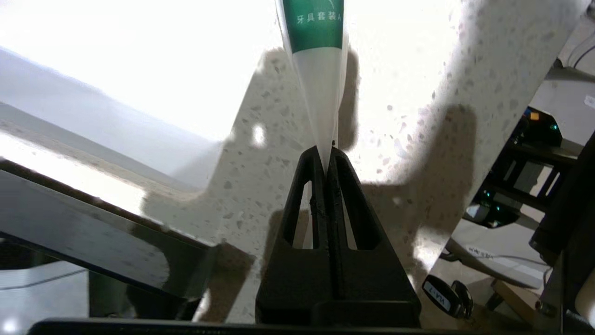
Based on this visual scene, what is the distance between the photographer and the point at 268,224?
15.8 centimetres

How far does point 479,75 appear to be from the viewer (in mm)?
142

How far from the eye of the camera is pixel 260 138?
0.147 m

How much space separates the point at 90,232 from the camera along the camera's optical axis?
0.129 metres

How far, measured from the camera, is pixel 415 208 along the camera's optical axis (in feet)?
0.514

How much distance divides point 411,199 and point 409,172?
14mm

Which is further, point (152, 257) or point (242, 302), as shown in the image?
point (242, 302)

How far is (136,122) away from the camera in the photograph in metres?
0.144

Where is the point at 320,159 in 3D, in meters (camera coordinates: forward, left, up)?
(0.119, -0.009, 0.004)

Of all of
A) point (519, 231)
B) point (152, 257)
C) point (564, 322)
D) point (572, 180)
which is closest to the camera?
point (152, 257)

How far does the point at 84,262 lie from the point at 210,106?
0.081 metres

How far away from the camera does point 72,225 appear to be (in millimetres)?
129

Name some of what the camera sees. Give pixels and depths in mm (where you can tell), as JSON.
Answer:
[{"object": "clear packet", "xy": [321, 70]}, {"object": "speckled counter", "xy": [260, 153], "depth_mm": 149}]

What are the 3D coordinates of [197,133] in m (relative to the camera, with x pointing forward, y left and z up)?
(0.146, 0.048, 0.017)

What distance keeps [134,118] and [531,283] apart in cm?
100.8

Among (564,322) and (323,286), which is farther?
(564,322)

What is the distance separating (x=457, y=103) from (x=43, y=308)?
20.0 centimetres

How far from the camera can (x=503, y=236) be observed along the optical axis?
78.7 cm
